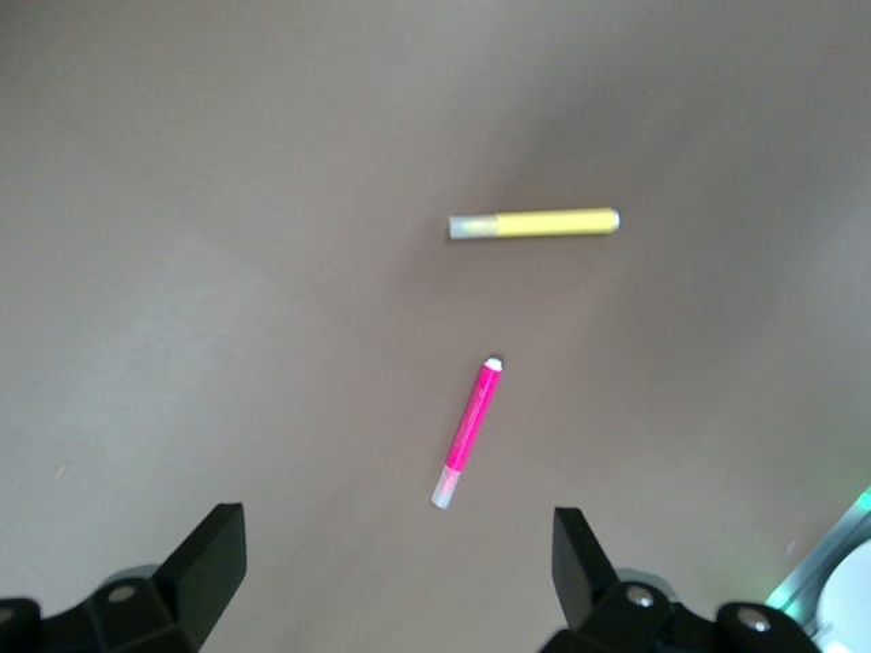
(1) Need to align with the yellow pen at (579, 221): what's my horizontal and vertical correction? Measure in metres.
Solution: 0.120 m to the right, 0.113 m up
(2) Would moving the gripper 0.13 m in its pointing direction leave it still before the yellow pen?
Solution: Yep
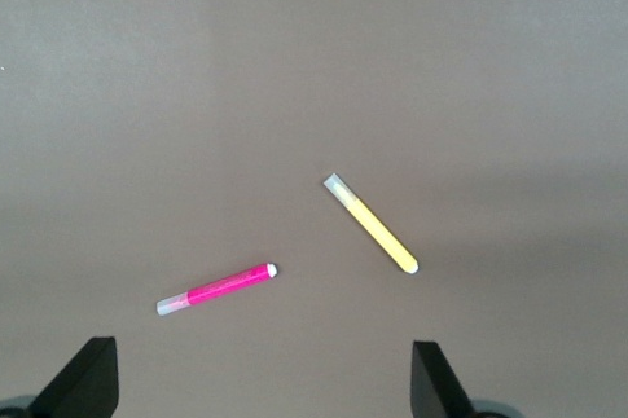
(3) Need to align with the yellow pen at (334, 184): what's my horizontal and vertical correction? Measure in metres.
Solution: 0.047 m to the right, 0.006 m up
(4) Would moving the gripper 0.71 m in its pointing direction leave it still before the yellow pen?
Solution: Nope
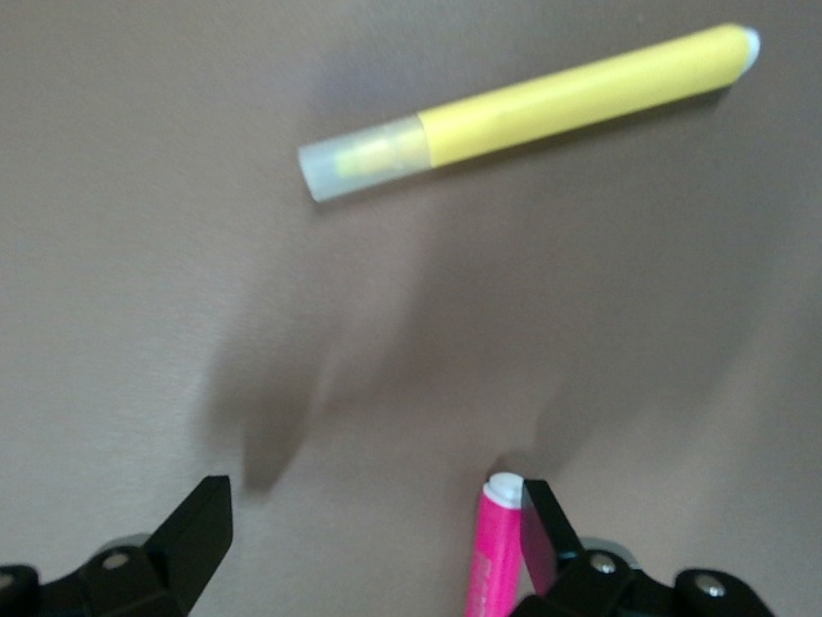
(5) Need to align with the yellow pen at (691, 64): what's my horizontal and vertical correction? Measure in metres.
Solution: 0.090 m to the right, 0.132 m up
